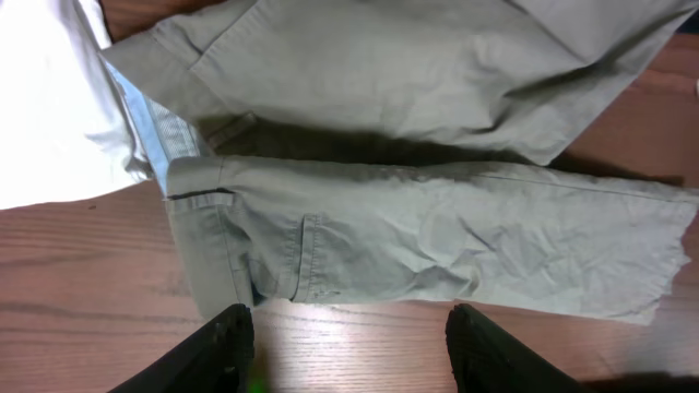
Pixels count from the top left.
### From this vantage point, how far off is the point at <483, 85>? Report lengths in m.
0.300 m

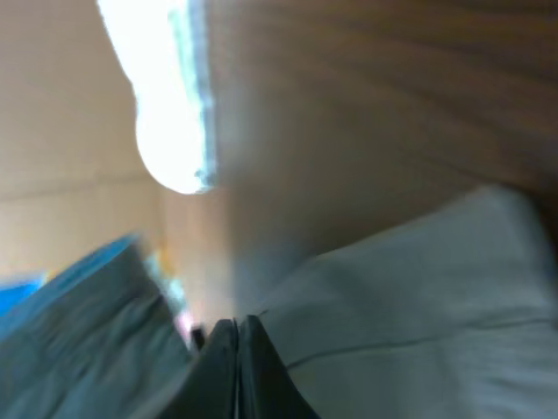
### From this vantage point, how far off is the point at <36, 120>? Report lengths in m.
0.676 m

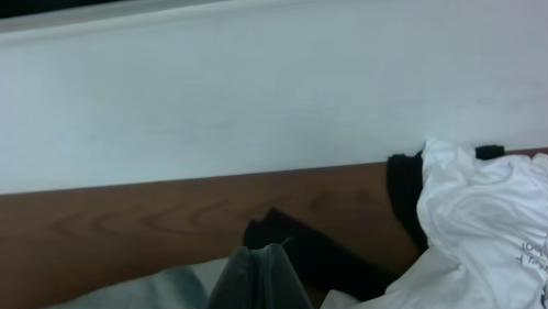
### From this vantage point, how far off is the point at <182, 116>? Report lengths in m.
0.653 m

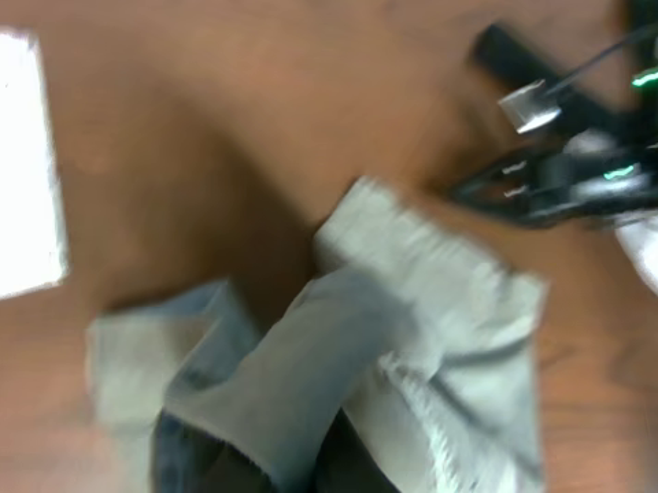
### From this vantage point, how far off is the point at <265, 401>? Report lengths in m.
0.076 m

